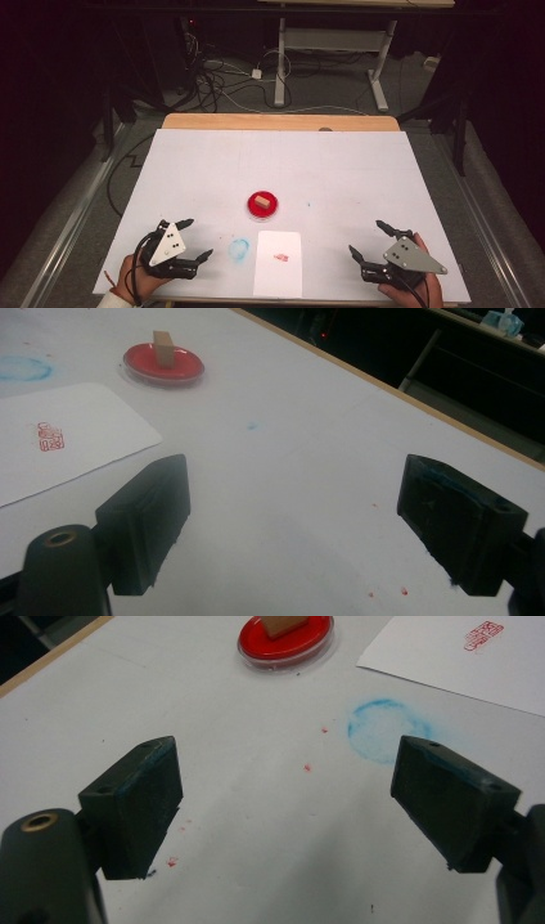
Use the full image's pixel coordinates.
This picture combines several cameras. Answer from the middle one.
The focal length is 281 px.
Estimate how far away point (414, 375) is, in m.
1.59
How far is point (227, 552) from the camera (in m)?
0.17
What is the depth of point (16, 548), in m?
0.14
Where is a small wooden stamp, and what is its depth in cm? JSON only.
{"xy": [162, 348], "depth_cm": 26.5}
